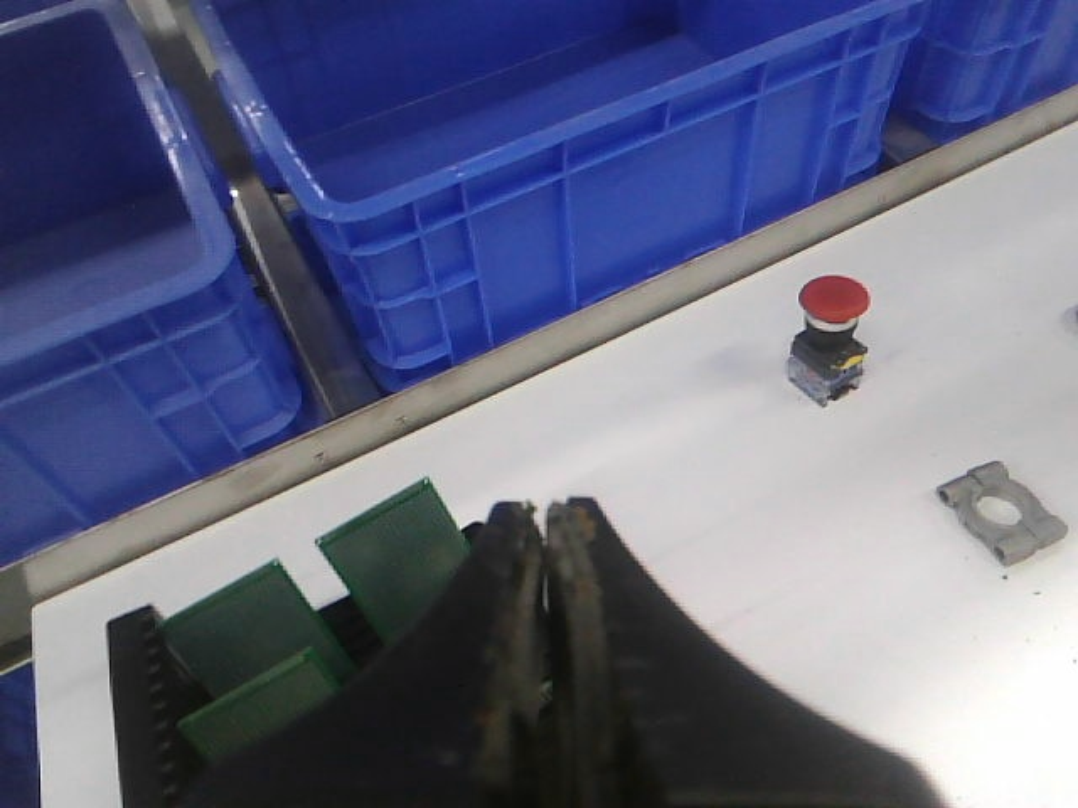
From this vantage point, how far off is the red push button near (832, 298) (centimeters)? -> 48.1
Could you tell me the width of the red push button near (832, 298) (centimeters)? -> 3.9
